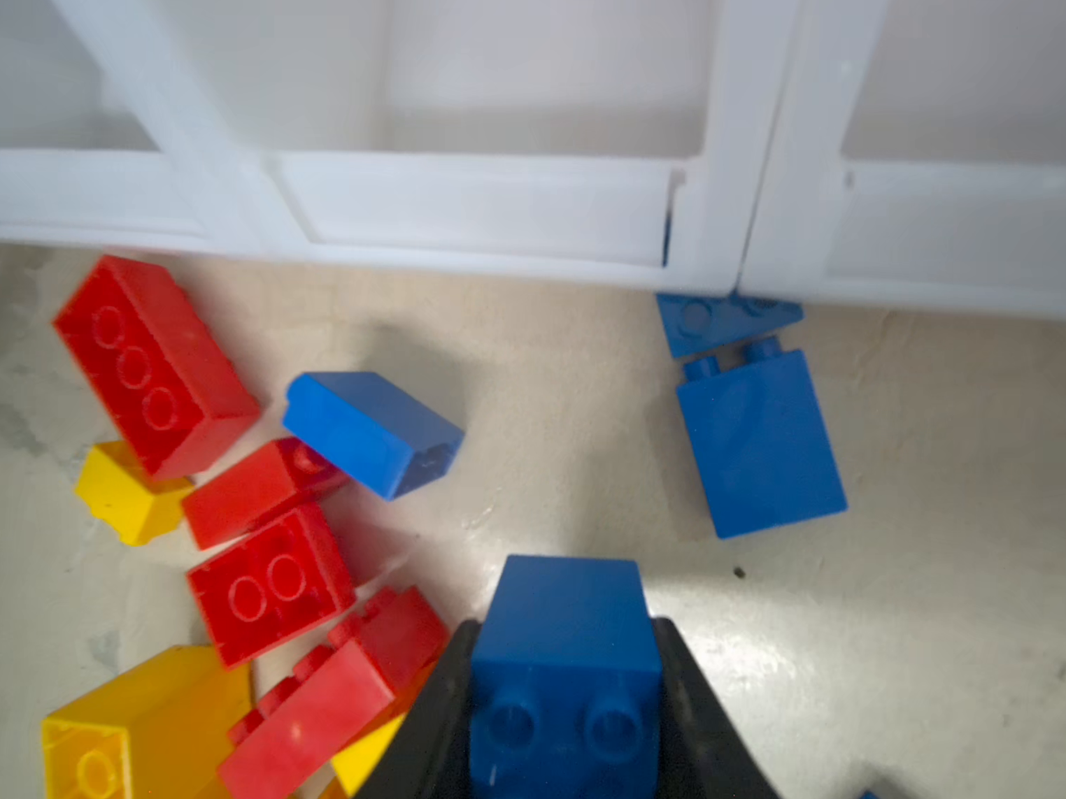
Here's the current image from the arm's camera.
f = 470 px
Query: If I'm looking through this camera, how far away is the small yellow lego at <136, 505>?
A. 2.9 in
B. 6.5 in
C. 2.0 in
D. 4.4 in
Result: B
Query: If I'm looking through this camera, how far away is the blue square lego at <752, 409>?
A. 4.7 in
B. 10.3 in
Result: A
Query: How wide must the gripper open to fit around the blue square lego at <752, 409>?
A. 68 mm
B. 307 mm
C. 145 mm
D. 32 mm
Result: D
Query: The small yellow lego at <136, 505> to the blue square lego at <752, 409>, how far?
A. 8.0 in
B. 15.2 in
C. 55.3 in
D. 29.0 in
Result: A
